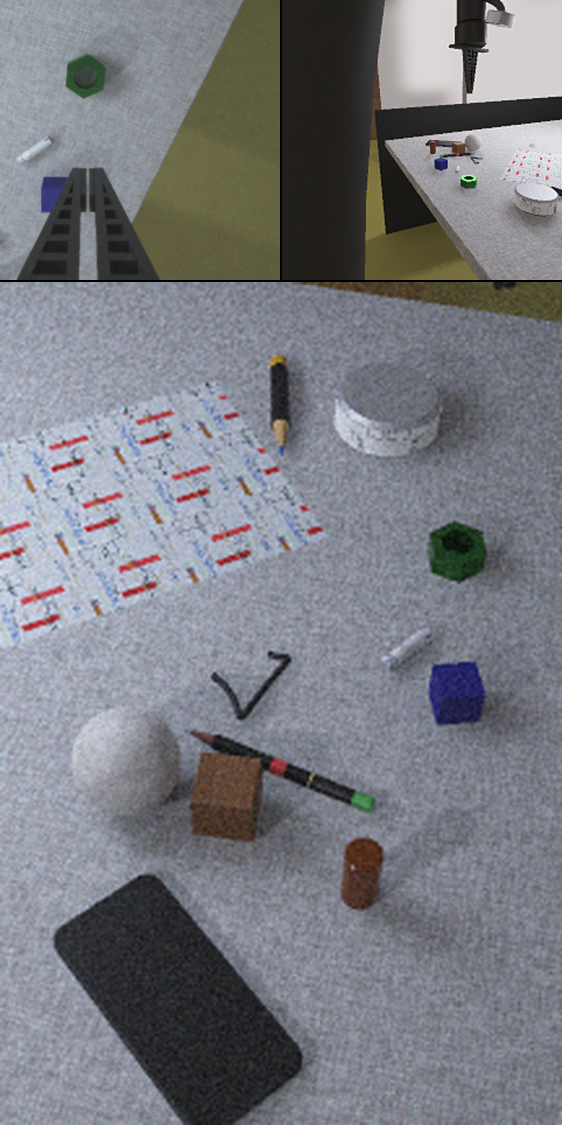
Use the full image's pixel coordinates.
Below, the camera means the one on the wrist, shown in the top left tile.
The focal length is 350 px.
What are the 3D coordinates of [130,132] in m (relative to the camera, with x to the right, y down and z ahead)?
(-0.012, -0.009, 0.392)

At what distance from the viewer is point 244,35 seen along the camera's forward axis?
1061mm

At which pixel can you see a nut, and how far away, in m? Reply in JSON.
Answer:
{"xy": [87, 88], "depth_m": 0.351}

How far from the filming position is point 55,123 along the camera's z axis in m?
0.374

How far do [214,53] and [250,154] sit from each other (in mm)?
874

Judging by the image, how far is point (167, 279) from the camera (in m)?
1.320

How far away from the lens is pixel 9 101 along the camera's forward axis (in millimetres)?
357

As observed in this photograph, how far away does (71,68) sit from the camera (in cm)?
33.7

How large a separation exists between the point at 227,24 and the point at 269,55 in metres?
0.792

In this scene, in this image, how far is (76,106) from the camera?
0.372 meters

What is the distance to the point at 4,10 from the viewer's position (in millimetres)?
326

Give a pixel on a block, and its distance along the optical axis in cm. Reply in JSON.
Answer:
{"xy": [51, 191], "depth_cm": 36.9}

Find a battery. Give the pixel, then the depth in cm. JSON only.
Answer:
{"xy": [35, 150], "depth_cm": 37.0}

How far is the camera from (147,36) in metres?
0.360

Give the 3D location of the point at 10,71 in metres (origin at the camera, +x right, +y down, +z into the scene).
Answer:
(-0.134, -0.072, 0.347)
